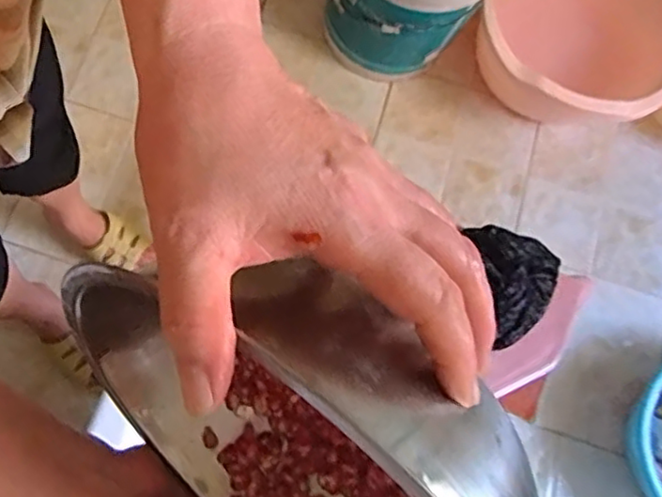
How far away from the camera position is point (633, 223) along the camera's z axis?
1300 mm

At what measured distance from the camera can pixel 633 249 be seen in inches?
51.51

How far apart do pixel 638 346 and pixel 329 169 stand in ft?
3.786

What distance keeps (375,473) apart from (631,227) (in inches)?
41.89

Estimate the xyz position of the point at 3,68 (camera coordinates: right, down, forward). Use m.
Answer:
(-0.150, -0.083, 0.271)

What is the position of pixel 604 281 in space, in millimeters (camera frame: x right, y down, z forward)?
(475, 57, 1274)

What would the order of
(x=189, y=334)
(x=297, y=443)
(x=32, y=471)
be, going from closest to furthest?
(x=189, y=334)
(x=32, y=471)
(x=297, y=443)

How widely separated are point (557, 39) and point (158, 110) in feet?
4.214

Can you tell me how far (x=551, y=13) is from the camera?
1335 millimetres

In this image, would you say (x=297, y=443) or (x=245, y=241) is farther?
(x=297, y=443)

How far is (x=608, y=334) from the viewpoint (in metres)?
1.247

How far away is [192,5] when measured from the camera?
0.202 meters

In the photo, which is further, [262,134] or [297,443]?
[297,443]

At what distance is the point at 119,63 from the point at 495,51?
688 millimetres

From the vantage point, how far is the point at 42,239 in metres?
1.070

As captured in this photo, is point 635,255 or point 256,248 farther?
point 635,255

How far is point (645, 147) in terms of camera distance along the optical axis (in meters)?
1.350

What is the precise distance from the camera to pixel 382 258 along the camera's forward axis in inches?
8.02

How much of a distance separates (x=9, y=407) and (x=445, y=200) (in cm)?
108.5

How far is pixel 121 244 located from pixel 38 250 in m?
0.164

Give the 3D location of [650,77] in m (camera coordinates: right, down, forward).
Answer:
(0.547, -0.305, 1.256)

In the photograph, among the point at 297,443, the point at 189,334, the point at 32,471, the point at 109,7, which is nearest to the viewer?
the point at 189,334

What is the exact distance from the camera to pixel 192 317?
18.5 centimetres
